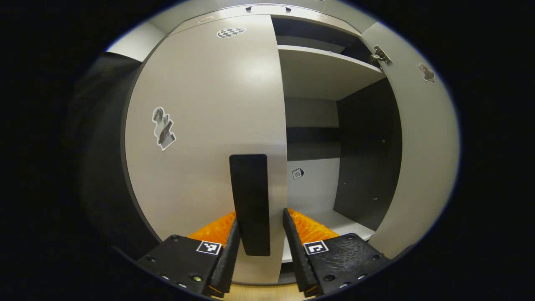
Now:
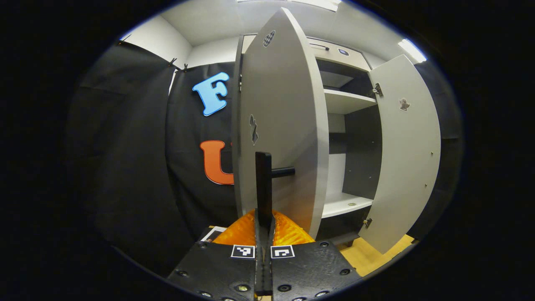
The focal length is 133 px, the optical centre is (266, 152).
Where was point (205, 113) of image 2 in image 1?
hidden
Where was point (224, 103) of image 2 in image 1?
hidden
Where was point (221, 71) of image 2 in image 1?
hidden
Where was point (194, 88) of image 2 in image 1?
hidden
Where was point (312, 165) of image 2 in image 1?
moved
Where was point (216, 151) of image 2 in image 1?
hidden
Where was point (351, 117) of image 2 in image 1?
[345, 102]
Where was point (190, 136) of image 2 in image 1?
hidden
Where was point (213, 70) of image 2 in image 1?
hidden
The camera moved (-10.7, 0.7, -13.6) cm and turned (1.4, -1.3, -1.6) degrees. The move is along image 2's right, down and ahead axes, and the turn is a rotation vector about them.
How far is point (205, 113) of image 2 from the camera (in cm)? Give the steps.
Same point in image 1: hidden, so can't triangulate
Depth by eye ~ 67.1 cm
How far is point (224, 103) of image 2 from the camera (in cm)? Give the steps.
Same point in image 1: hidden, so can't triangulate
Depth by eye ~ 68.2 cm
